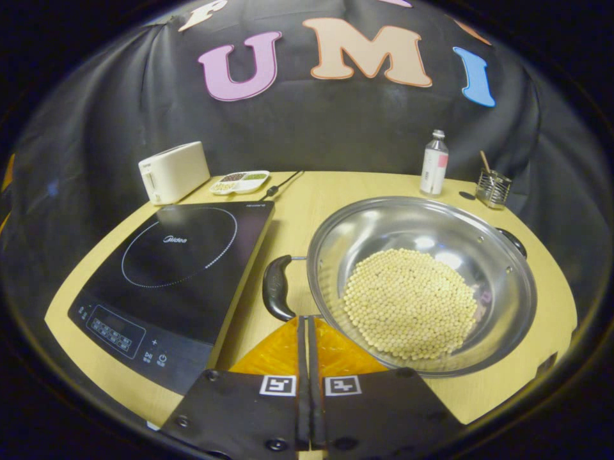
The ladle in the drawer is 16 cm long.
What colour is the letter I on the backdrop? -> The letter I is blue.
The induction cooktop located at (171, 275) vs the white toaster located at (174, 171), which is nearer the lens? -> the induction cooktop
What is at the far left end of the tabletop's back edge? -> It is a toaster.
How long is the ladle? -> 16 cm
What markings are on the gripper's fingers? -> They have black and white square marker patterns on them.
